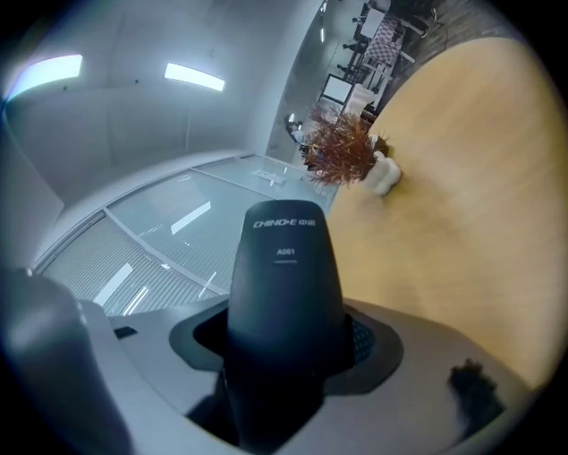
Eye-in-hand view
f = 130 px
Question: Given 4.7 centimeters, is the handset at (286, 286) nearer the camera than that? Answer yes or no.
Answer: no

Question: closer one? point (190, 276) / point (240, 201)
Answer: point (190, 276)

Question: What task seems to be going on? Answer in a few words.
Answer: Gripping or handling a black handset

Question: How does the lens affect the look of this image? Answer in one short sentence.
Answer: The wide fisheye lens curves the scene and leaves the corners dark.

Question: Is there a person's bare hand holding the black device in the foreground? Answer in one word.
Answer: No

